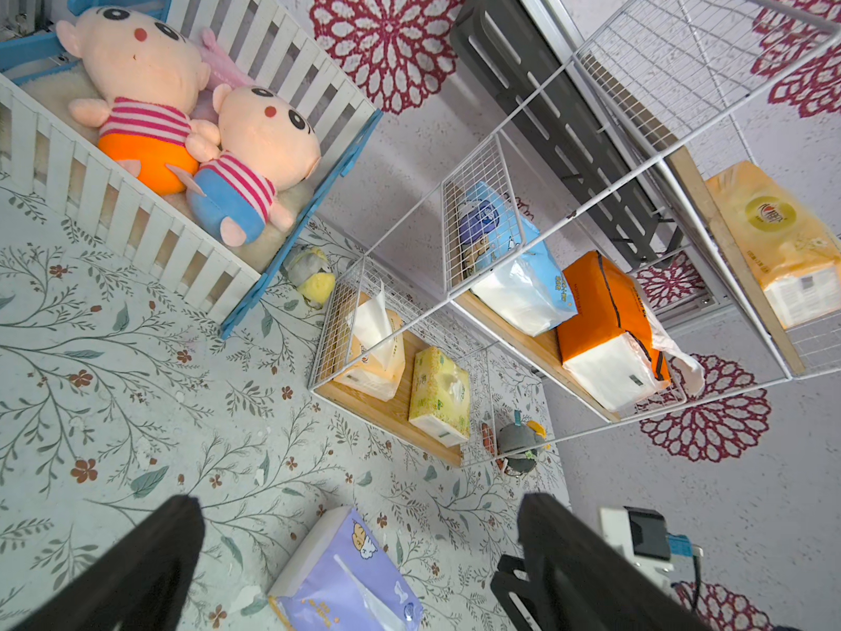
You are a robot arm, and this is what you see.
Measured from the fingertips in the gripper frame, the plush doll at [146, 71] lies 9 in left, 5 in up and 14 in forward.
